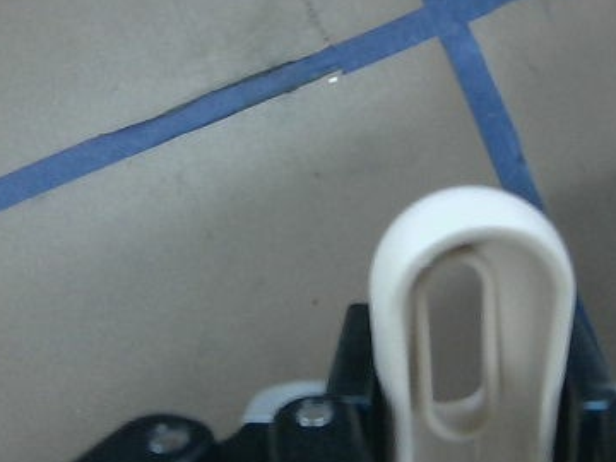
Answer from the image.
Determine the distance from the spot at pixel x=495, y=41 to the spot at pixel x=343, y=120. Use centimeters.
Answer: Straight line: 5.3 cm.
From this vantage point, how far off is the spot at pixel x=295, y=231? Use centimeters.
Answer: Its depth is about 25.1 cm.
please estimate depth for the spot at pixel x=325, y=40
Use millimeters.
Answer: I'd say 244 mm.
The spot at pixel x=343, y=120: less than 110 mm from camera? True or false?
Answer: false
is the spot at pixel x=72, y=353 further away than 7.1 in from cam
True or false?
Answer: true
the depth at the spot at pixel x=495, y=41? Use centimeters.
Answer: It's roughly 23.4 cm from the lens.
